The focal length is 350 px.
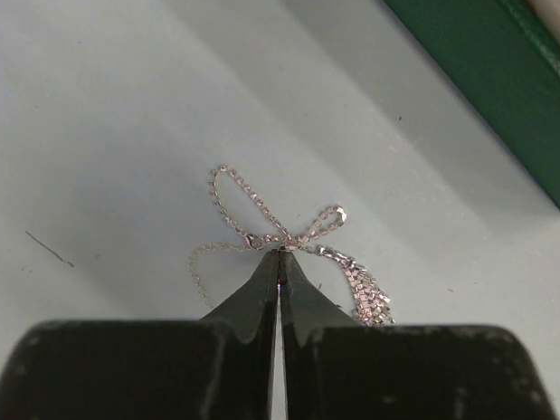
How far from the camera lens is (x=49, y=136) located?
0.144 meters

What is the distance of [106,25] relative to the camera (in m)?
0.128

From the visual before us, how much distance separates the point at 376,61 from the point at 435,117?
0.030 metres

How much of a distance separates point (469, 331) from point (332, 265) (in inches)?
4.68

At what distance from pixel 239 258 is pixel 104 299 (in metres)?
0.071

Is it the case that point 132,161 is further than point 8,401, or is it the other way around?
point 132,161

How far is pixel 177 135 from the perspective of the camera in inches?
5.47

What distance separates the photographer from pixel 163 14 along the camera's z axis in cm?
12.5

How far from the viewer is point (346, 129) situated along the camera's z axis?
0.133m

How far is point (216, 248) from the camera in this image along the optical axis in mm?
154

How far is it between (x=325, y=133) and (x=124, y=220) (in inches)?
3.66

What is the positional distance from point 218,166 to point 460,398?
0.124m

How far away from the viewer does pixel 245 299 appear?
0.092 meters

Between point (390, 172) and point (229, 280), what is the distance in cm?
8.3

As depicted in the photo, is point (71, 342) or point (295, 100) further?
point (295, 100)

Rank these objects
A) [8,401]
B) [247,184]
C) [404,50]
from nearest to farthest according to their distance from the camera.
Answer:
[8,401] < [404,50] < [247,184]

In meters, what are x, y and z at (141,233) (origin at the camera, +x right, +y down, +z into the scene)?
(-0.061, 0.010, 0.154)

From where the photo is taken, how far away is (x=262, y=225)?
148 mm

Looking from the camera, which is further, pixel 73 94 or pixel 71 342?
pixel 73 94

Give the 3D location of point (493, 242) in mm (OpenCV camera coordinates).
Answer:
(87, 13, 142)

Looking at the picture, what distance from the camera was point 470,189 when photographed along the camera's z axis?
136mm

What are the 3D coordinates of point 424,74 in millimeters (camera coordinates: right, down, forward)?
(51, -48, 125)

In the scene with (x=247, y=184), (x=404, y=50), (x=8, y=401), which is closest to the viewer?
(x=8, y=401)
